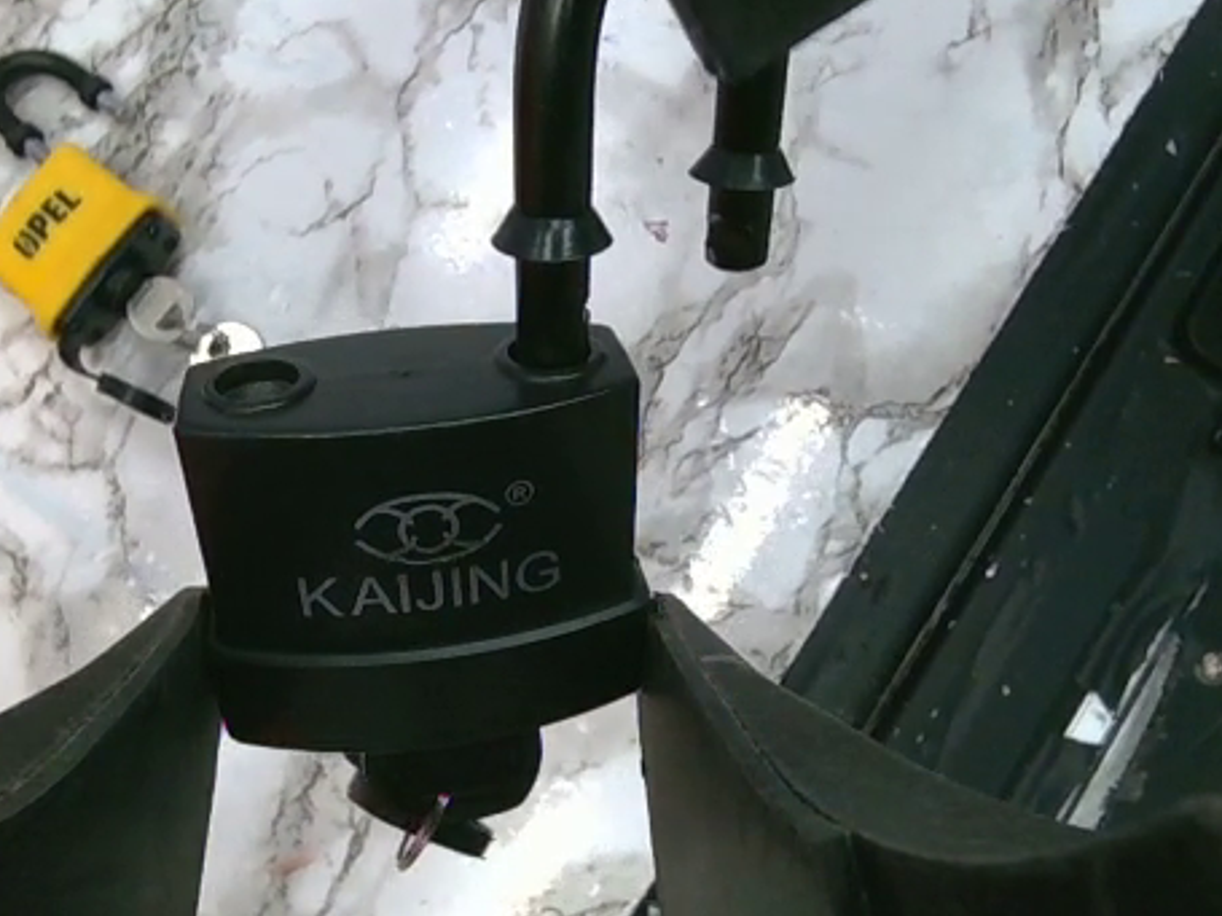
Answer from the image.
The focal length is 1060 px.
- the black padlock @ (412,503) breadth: 50 mm.
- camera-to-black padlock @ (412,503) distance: 116 mm.
